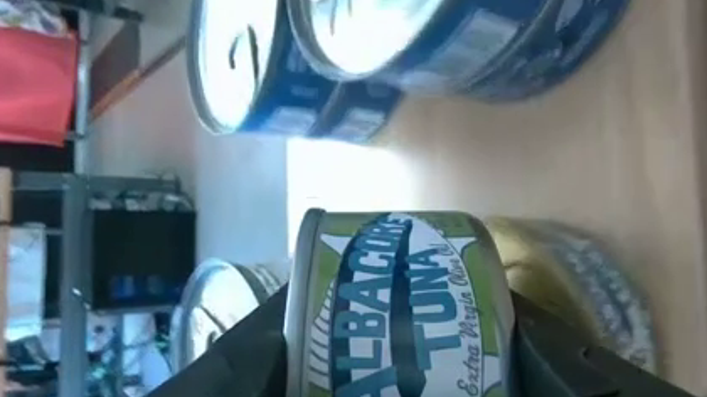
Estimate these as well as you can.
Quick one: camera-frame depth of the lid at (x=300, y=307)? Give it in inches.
Roughly 3.1 in.
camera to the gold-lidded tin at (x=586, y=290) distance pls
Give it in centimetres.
13.0 cm, roughly.
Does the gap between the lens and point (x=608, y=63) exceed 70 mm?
Yep.
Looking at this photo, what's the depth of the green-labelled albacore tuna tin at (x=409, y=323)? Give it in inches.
Looks like 3.0 in.
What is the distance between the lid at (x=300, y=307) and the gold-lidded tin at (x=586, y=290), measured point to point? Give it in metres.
Close to 0.081 m.
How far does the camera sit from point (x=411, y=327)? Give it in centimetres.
7.7 cm.
